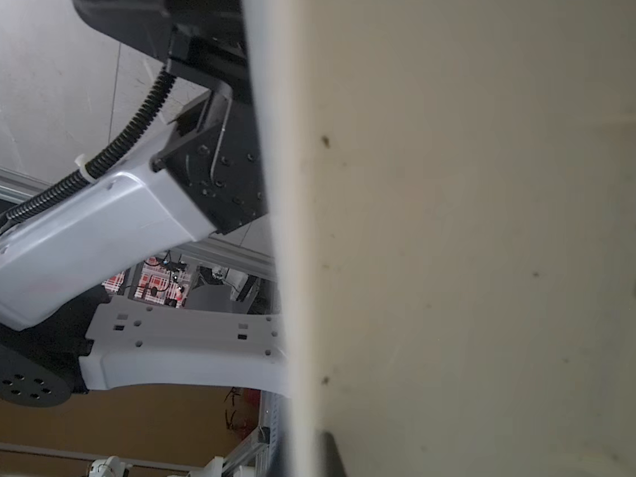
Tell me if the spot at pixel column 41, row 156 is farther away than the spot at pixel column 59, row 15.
Yes.
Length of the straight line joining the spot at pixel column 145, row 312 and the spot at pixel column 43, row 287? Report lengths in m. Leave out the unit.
0.092
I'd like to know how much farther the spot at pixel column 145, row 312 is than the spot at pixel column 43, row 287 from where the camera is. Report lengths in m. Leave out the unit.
0.081
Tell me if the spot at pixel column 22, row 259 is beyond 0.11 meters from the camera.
Yes.
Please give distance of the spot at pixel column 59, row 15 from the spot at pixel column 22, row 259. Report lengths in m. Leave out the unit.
0.389
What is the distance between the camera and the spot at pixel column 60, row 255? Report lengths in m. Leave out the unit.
0.238
